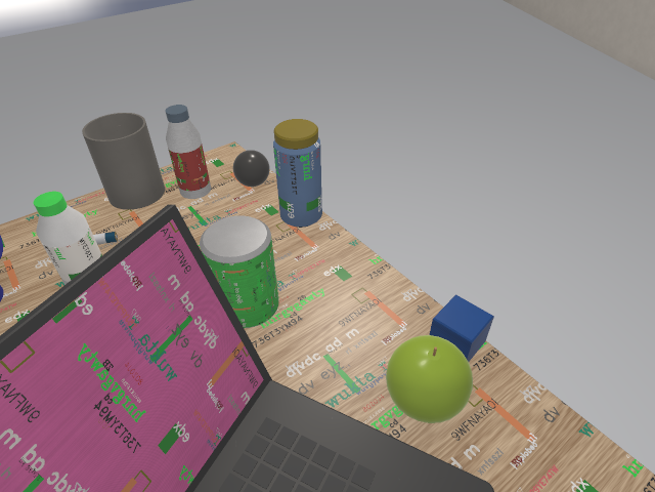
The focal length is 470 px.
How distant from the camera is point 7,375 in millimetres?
271

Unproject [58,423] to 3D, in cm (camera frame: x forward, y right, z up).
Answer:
(29.7, -17.0, -11.2)

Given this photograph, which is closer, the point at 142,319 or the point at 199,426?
the point at 142,319

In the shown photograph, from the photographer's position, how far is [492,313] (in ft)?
5.435

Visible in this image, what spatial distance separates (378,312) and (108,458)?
316 millimetres

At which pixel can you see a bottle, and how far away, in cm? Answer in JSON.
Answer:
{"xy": [64, 236], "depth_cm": 52.8}

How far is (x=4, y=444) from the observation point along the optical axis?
271 mm

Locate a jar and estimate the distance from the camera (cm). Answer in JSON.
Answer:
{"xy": [298, 171], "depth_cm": 59.9}

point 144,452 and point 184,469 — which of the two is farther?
point 184,469

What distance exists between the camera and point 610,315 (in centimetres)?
164.4

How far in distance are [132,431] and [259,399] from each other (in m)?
0.137

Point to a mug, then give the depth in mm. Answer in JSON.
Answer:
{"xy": [125, 160], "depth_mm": 652}

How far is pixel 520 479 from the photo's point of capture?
407 millimetres

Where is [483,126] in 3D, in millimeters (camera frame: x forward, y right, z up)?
(2684, 893, 683)

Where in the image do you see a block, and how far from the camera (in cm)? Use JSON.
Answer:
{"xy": [463, 325], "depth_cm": 47.6}

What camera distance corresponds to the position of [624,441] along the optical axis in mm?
1308

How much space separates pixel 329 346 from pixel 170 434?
0.639 ft

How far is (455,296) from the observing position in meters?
0.505

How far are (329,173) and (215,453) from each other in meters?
2.004

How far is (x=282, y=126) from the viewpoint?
0.596 m

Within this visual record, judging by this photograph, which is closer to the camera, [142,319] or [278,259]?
[142,319]
